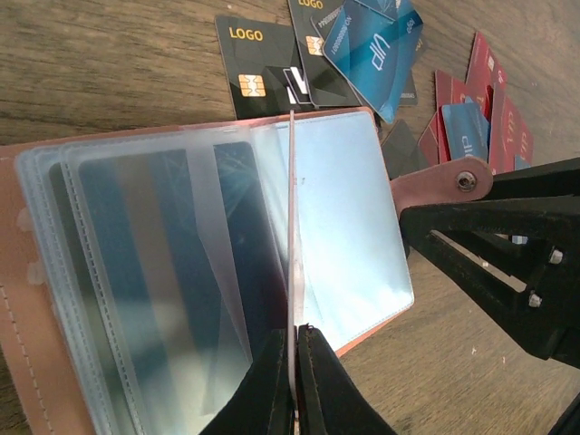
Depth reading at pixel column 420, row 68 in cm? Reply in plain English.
The camera sees pixel column 420, row 68 at a depth of 21.5 centimeters.
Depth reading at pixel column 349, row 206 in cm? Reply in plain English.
The camera sees pixel column 349, row 206 at a depth of 15.3 centimeters.
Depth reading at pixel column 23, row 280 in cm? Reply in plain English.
The camera sees pixel column 23, row 280 at a depth of 9.1 centimeters.
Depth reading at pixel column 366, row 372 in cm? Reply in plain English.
The camera sees pixel column 366, row 372 at a depth of 16.9 centimeters.
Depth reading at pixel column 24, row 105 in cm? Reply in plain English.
The camera sees pixel column 24, row 105 at a depth of 9.4 centimeters.
